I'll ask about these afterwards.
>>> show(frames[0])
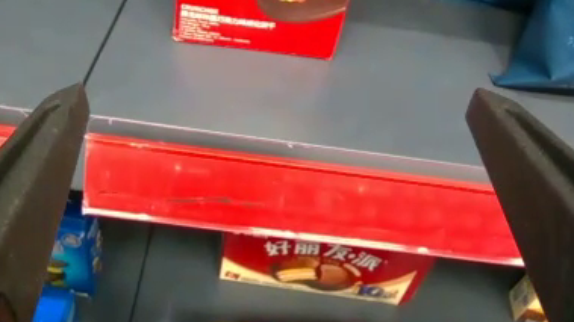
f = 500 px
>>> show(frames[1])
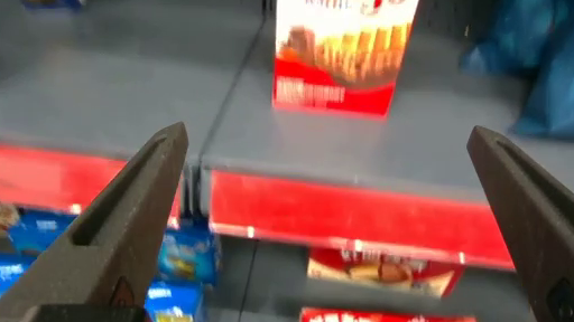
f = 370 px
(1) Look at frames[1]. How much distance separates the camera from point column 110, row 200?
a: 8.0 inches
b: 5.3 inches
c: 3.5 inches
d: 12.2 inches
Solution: c
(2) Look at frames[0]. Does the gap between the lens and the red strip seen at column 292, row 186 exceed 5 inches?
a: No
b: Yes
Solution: b
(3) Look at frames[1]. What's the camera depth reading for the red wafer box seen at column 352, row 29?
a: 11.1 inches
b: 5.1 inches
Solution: a
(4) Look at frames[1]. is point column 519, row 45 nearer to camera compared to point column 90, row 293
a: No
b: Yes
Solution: a
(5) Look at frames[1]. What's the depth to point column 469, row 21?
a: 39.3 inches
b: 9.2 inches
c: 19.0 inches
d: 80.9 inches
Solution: c
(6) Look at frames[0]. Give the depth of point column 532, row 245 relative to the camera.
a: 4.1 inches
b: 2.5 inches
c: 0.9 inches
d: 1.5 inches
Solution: a
